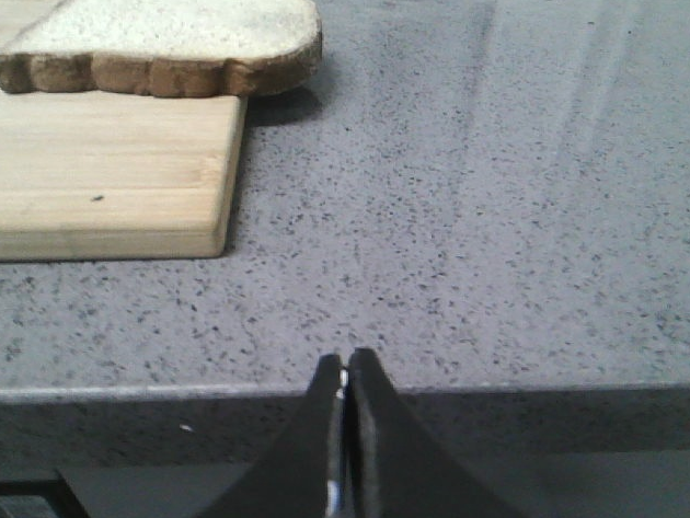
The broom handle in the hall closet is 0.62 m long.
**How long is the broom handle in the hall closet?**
0.62 m

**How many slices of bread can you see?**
Just one

**Q: distance between the grey speckled counter located at (467, 238) and the spot at pixel (383, 39)? Tell me briefly.**
Straight line: 20.6 cm.

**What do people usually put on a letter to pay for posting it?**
A postage stamp

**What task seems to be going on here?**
It looks like simple food prep, perhaps making a sandwich or toast.

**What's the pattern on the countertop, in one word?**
Speckled

